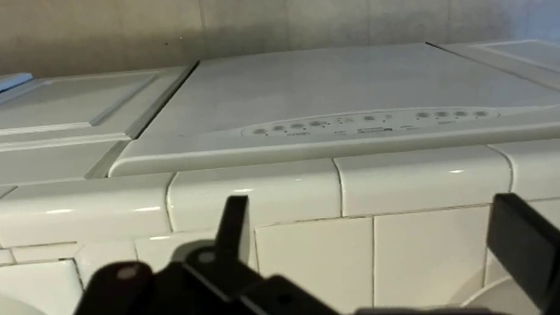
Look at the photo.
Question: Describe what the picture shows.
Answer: A black gripper is in front of a white tiled surface, with a white appliance with a control panel set between white cabinet fronts beyond it.

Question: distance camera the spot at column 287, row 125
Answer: around 53.7 centimetres

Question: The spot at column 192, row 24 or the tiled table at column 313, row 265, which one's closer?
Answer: the tiled table at column 313, row 265

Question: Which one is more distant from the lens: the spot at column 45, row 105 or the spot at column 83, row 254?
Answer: the spot at column 45, row 105

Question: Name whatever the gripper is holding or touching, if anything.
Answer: Nothing visible

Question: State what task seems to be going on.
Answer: Unclear; possibly a kitchen task

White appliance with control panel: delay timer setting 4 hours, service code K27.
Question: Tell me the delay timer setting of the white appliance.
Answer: The delay timer is set to 4 hours.

